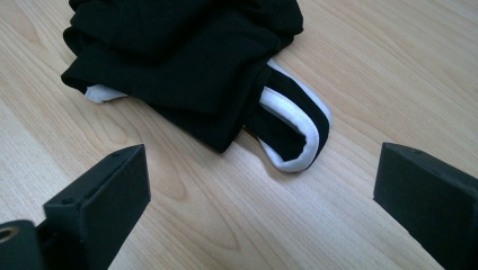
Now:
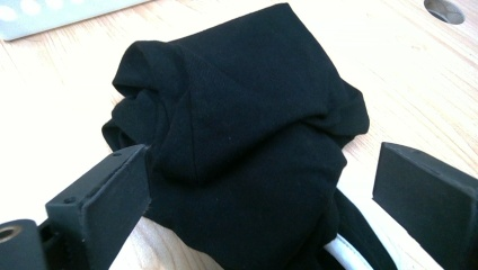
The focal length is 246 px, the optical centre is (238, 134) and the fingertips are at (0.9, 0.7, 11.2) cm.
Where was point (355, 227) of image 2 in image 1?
[288, 85]
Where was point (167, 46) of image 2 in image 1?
out of view
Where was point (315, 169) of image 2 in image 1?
[244, 32]
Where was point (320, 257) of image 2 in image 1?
[261, 113]
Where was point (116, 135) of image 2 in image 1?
[77, 39]
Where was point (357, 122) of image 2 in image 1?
[292, 18]
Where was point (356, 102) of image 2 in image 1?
[291, 3]
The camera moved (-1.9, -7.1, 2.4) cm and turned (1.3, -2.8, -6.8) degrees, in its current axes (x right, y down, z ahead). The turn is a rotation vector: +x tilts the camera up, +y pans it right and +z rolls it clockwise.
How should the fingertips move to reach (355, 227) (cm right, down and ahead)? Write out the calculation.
Same point in image 1: (288, 85)
Lens distortion: small
Corrected for the turn = (288, 85) rotated by (-1.3, 2.8, 6.8) degrees = (306, 97)
Parallax in y = 97 - 227 = -130 px
Pixels from centre = 97 - 134 = -37 px
Depth = (focal length · move down - pixels from centre · move ahead) / parallax = (246 · (-7.1) - (-37) · 2.4) / (-130) = (-1746.6 - (-88.8)) / (-130) = -1657.8 / (-130) = 12.8 cm
Right of the camera = (x - centre x) · depth / focal length = (355 - 238) · 12.8 / 246 = 6.1 cm
Down from the camera = (y - centre y) · depth / focal length = (227 - 134) · 12.8 / 246 = 4.8 cm
From the fingertips = (right, down, depth) - fingertips = (6.1, 4.8, 12.8) - (0.9, 0.7, 11.2) = (5.2, 4.1, 1.6) cm
Between the fingers? no
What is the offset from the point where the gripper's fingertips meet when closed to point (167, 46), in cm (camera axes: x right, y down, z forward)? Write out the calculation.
Same point in image 1: out of view, so can't triangulate
Depth ≈ 13.9 cm
Right of the camera = (x - centre x) · depth / focal length = (167 - 238) · 13.9 / 246 = -4.0 cm
Down from the camera = (y - centre y) · depth / focal length = (46 - 134) · 13.9 / 246 = -5.0 cm
From the fingertips = (right, down, depth) - fingertips = (-4.0, -5.0, 13.9) - (0.9, 0.7, 11.2) = (-4.9, -5.7, 2.7) cm
Between the fingers? no
